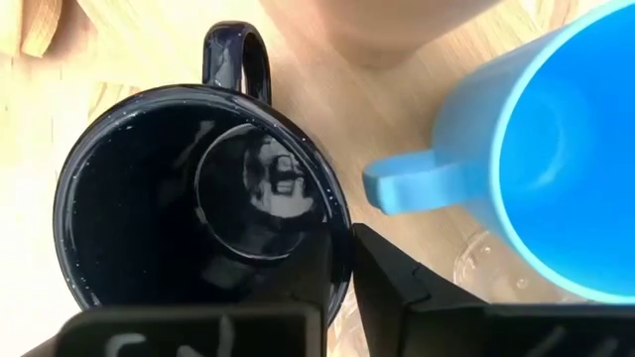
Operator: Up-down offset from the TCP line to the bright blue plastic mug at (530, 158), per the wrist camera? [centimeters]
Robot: That's 0.8 cm up, gripper frame.
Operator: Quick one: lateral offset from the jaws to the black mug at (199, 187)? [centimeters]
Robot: My estimate is 6.4 cm left.
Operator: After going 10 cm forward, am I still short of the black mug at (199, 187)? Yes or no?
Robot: No.
